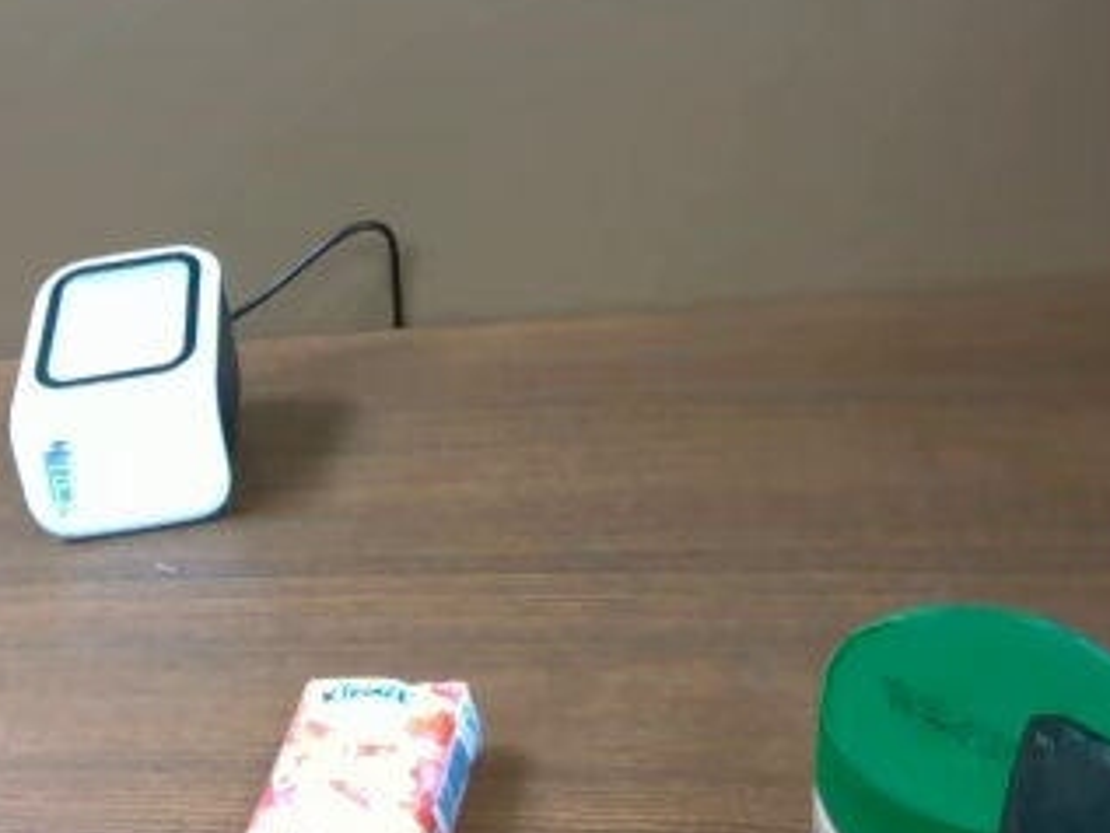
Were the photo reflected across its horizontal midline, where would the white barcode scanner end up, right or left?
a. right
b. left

b. left

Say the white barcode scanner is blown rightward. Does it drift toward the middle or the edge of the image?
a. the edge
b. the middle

b. the middle

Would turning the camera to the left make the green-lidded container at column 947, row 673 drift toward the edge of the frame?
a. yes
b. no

a. yes

